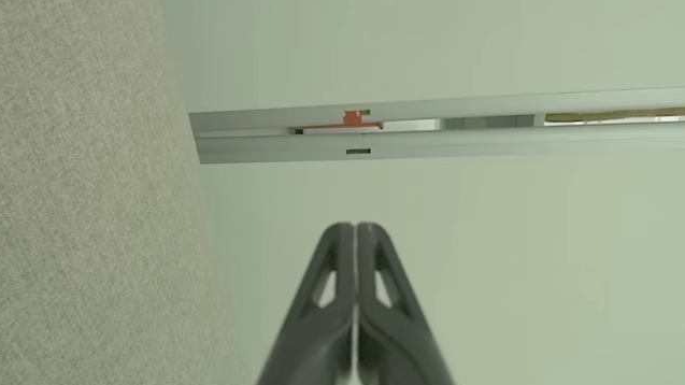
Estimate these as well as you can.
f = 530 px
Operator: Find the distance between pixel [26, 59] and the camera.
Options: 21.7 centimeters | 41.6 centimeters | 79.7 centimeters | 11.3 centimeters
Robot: 21.7 centimeters
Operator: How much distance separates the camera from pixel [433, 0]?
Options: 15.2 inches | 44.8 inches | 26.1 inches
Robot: 26.1 inches
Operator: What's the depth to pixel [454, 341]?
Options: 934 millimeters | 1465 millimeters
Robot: 934 millimeters
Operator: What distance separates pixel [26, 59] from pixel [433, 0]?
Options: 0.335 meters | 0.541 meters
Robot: 0.541 meters
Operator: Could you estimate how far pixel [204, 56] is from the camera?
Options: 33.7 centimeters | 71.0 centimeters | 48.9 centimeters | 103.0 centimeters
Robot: 71.0 centimeters
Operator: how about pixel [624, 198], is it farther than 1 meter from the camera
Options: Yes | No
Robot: No
